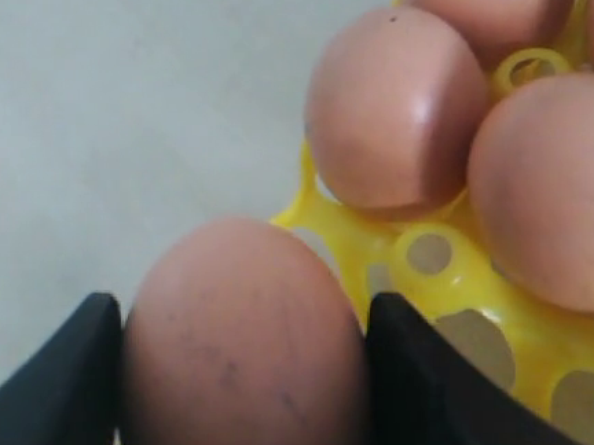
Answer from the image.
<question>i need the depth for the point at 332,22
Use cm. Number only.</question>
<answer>25.9</answer>
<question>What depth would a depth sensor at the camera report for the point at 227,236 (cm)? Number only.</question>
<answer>11.7</answer>
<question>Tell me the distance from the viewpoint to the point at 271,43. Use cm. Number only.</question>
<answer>26.8</answer>
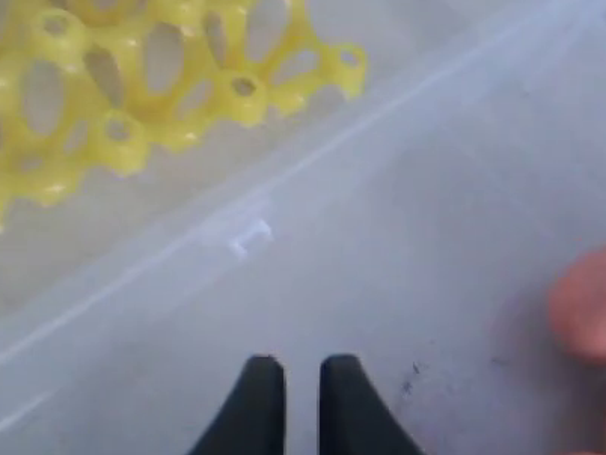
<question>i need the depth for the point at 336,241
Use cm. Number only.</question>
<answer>30.4</answer>
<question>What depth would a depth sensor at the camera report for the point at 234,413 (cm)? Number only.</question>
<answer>9.4</answer>
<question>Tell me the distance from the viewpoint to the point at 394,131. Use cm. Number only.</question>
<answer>33.7</answer>
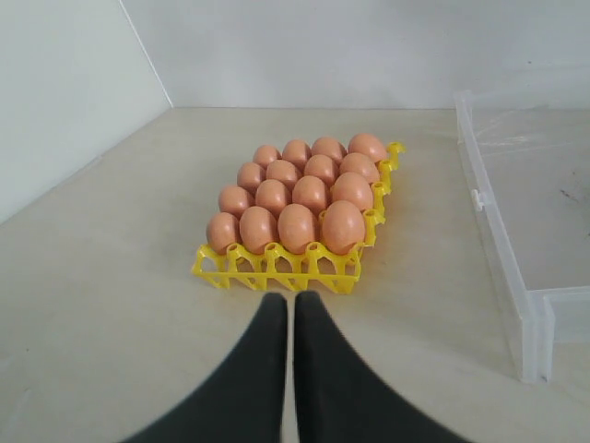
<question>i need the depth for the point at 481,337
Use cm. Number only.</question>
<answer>37.1</answer>
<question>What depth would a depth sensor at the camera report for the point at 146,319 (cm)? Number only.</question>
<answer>51.5</answer>
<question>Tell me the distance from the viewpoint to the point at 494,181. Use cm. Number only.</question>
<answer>52.4</answer>
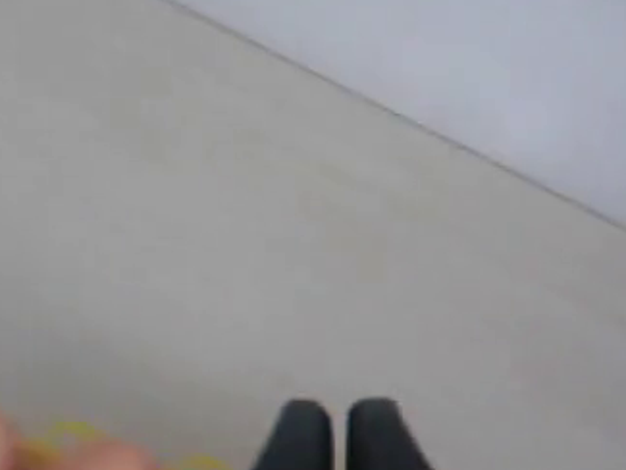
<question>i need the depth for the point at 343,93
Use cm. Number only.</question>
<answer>53.0</answer>
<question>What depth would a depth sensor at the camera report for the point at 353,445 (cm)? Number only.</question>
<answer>10.2</answer>
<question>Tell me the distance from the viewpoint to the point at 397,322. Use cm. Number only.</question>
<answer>42.0</answer>
